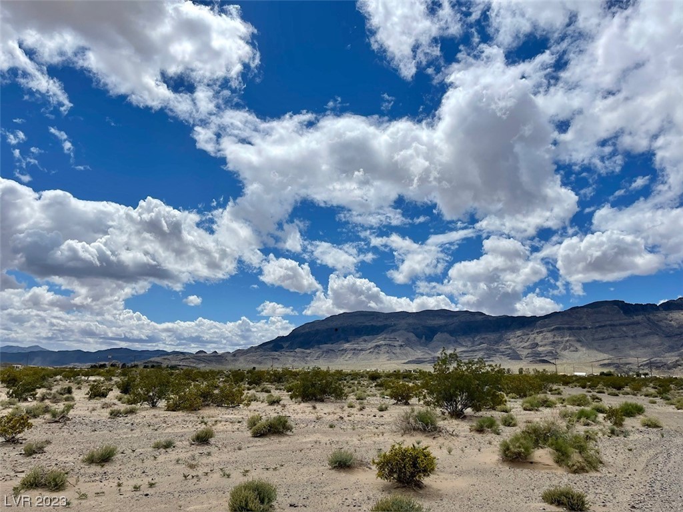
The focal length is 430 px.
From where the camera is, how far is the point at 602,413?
27.8m

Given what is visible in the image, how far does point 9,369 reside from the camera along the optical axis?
147 ft

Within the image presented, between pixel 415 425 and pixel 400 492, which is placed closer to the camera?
pixel 400 492

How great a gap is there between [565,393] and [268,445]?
1484 inches

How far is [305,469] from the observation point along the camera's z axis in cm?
1358

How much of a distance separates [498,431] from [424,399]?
7661mm

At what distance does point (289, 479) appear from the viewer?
12602mm

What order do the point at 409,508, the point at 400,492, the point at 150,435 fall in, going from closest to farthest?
the point at 409,508 < the point at 400,492 < the point at 150,435

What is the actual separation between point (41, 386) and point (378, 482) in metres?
33.2

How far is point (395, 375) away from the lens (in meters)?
63.2

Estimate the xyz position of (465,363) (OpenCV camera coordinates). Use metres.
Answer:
(7.81, 6.76, 27.30)

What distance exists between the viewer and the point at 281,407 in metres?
28.5

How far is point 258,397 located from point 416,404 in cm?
1249

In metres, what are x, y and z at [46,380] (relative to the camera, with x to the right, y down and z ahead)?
(-29.96, 12.63, 43.91)

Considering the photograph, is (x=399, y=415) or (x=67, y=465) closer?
(x=67, y=465)

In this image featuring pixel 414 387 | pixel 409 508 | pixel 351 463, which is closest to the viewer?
pixel 409 508

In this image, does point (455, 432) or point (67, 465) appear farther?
point (455, 432)

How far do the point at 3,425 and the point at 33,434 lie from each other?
72.2 inches

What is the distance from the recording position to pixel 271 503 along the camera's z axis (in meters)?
10.3

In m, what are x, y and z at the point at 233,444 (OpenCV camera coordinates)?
(-4.20, 7.31, 16.78)

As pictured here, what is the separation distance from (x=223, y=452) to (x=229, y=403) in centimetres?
1322

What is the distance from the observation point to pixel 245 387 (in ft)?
143

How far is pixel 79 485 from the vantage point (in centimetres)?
1151
